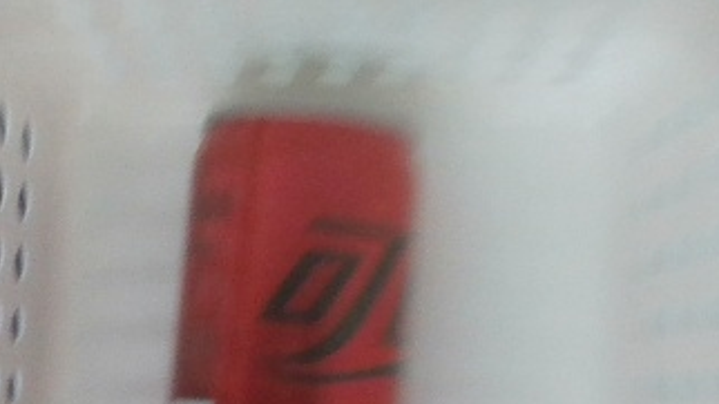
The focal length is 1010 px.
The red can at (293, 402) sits 22.8 centimeters from the camera.
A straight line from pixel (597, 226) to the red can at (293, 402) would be 10.8 centimeters long.
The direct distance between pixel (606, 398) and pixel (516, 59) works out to 9.6 centimeters.
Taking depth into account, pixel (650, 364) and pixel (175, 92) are 14.8 centimeters apart.
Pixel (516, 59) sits 26.9 centimeters from the camera.
